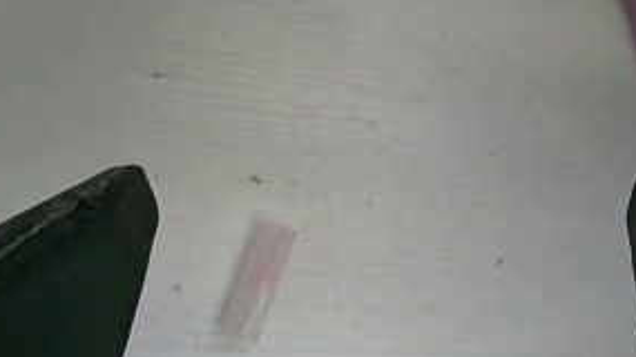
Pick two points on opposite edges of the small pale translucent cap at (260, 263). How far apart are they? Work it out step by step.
True size ≈ 4.1 cm
Opposite edges: (232, 340), (277, 221)
Apparent size = √((277 - 232)² + (340 - 221)²) = 127 px
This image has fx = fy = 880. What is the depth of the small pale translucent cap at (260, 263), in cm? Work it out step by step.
Depth = focal length × true size / apparent size = 880 × 4.1 / 127 = 28.4 cm
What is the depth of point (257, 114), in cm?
29.8
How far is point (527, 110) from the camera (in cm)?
33.2
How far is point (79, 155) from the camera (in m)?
0.277
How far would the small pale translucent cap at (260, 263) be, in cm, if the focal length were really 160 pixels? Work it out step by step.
Depth = focal length × true size / apparent size = 160 × 4.1 / 127 = 5.2 cm
